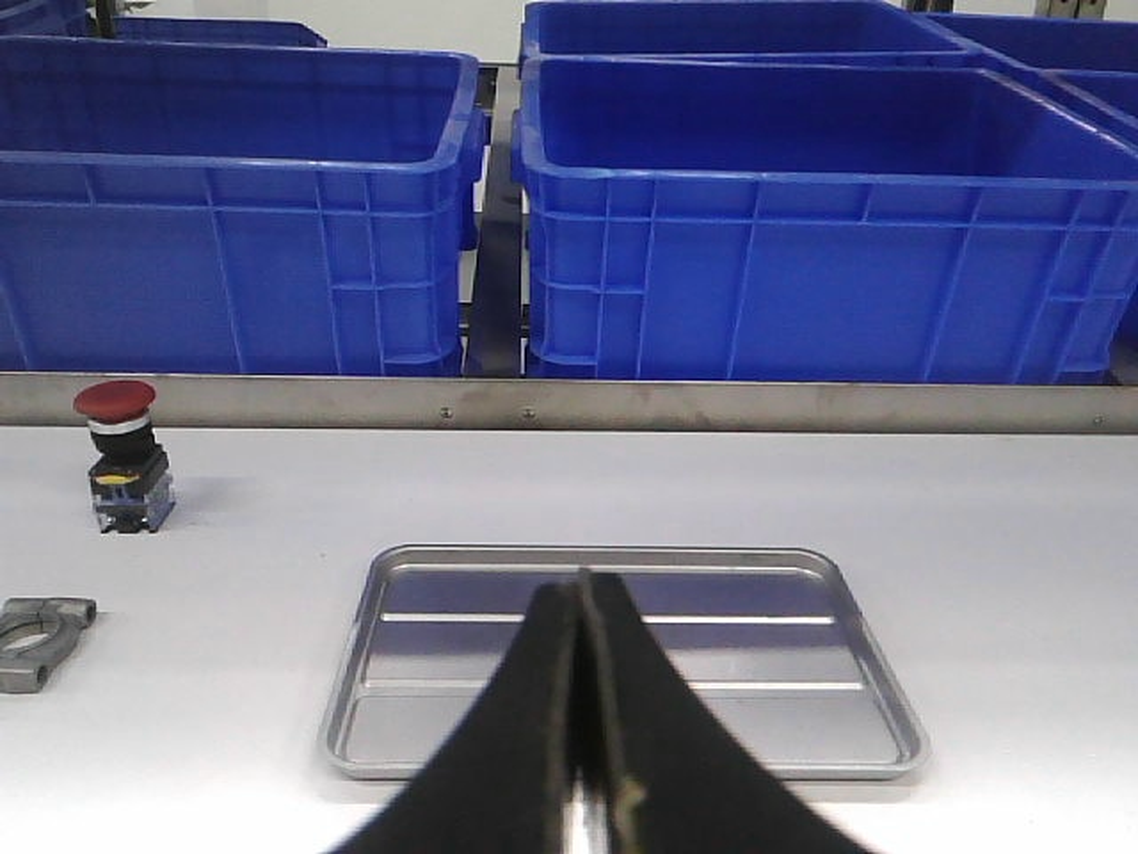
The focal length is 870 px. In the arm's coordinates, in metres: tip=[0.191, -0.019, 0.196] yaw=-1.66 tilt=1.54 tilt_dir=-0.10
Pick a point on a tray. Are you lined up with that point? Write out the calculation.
Tray: at (765, 630)
Spot straight below the gripper: below the image
Offset right in the image ≈ 0.097 m
Offset up in the image ≈ 0.249 m
Image right, in the arm's axes = (cos(yaw), sin(yaw)) = (cos(-1.66), sin(-1.66)) = (-0.089, -0.996)
Image up, in the arm's axes = (-sin(yaw), cos(yaw)) = (0.996, -0.089)
Move = offset right × image right + offset up × image up = 0.097 × (-0.089, -0.996) + 0.249 × (0.996, -0.089) = (0.239, -0.119) m
New position = tip + move = (0.191, -0.019) + (0.239, -0.119) = (0.430, -0.138) m
Length of the move = √(0.239² + (-0.119)²) = 0.267 m
Lined up (within 0.02 m)? 0.267 ≥ 0.02, so no
